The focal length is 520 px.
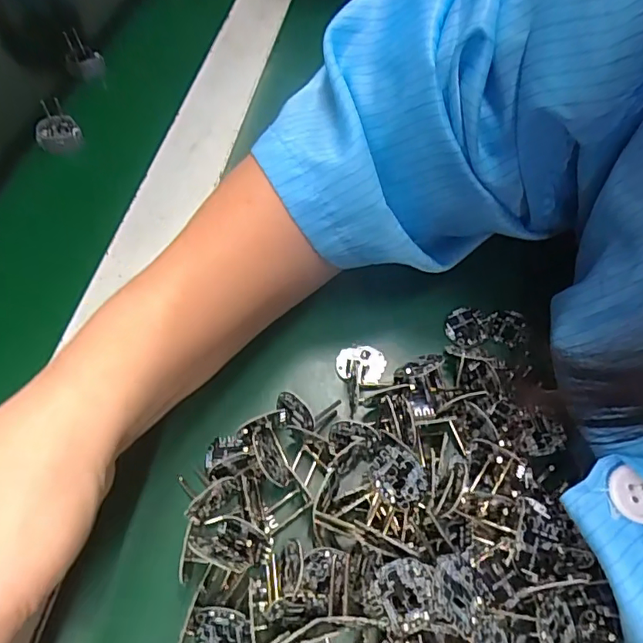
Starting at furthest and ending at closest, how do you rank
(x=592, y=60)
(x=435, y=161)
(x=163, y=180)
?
(x=163, y=180), (x=435, y=161), (x=592, y=60)

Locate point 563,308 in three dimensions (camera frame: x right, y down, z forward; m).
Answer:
(0.101, -0.005, 0.218)

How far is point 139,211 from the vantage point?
32.4cm

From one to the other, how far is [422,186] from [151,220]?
0.172 m

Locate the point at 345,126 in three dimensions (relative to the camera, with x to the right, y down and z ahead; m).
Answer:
(0.011, -0.085, 0.227)

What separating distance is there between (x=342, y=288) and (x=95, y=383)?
14.6cm

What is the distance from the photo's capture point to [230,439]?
239mm

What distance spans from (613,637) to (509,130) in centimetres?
19.9

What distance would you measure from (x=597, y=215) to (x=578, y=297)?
1.32 inches

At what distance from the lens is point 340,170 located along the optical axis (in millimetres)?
225

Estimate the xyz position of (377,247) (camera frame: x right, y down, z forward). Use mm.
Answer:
(26, -35, 244)

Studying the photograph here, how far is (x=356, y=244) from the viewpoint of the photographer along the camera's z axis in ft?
0.793

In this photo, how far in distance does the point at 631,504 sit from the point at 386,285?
15.1 centimetres

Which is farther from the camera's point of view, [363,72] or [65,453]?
[363,72]

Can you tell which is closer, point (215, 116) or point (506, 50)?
point (506, 50)

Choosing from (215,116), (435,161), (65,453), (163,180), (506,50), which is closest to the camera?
(65,453)

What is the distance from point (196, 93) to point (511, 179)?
10.80 inches

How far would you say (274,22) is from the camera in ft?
1.489

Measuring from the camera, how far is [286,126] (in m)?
0.246

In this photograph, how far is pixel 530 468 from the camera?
231mm

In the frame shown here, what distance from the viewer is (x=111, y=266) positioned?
11.79 inches

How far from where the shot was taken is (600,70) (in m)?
0.173

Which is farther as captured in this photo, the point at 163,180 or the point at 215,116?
the point at 215,116
